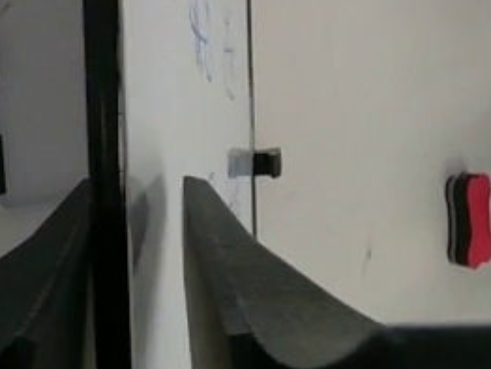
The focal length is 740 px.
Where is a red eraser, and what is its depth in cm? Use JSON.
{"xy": [469, 191], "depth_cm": 56.2}
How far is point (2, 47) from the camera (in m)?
0.329
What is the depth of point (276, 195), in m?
0.446
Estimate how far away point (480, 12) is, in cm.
59.1
